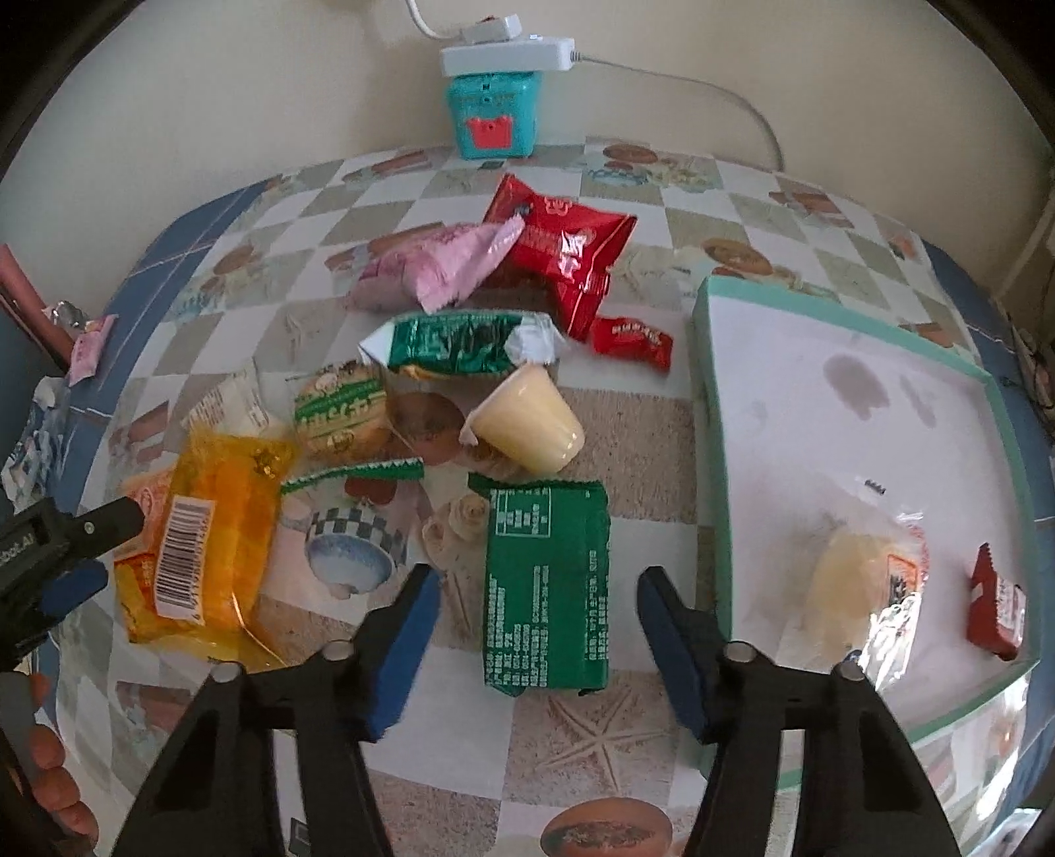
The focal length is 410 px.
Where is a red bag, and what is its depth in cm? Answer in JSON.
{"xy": [564, 246], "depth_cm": 17.0}
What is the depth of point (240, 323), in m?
0.229
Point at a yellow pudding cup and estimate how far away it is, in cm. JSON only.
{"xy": [531, 422], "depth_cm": 15.0}
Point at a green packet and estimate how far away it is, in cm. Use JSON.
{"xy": [546, 580], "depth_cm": 13.1}
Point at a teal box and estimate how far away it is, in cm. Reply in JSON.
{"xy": [490, 116], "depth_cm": 25.8}
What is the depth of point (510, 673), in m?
0.119
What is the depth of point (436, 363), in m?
0.151
